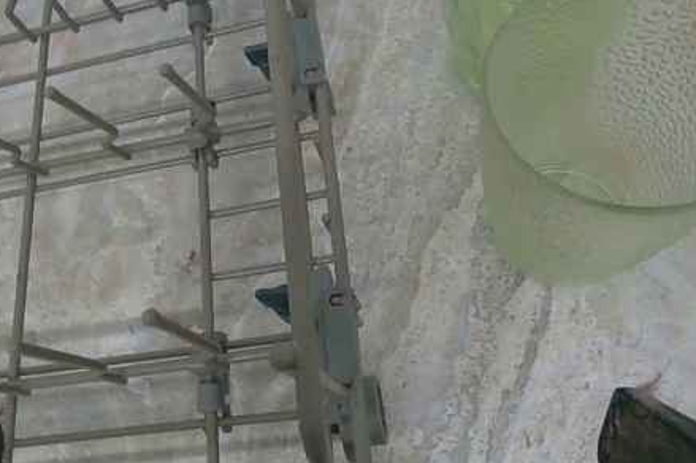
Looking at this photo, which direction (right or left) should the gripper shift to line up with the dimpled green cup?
right
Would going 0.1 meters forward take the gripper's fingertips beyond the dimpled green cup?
nope
